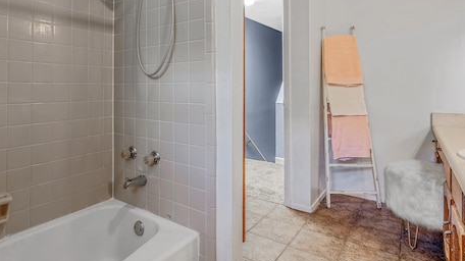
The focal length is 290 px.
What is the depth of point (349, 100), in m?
2.600
